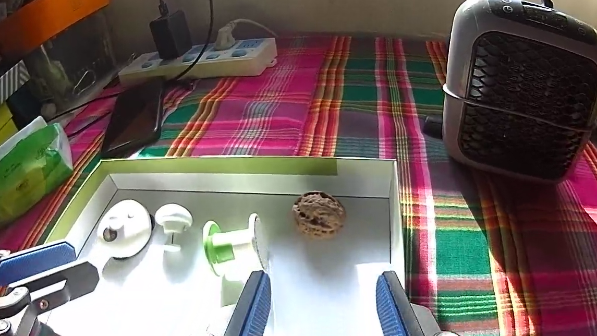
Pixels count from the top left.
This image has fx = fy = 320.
I want to know how far the brown walnut is from the camera.
1: 3.9 centimetres
2: 18.5 centimetres
3: 8.5 centimetres
2
how wide would u say the brown walnut is
1: 3.2 centimetres
2: 18.3 centimetres
3: 10.3 centimetres
4: 5.8 centimetres
1
So how far away from us is the grey fan heater in this picture?
1: 16.6 centimetres
2: 11.6 centimetres
3: 8.1 centimetres
1
Determine whether the power strip or the white suction hook is closer to the camera.
1: the white suction hook
2: the power strip
1
Camera distance of the green-and-white spool?
1: 17.3 centimetres
2: 10.3 centimetres
3: 6.1 centimetres
1
How far away does the small white knob sit from the point where this was shot?
1: 7.1 centimetres
2: 19.8 centimetres
3: 11.9 centimetres
2
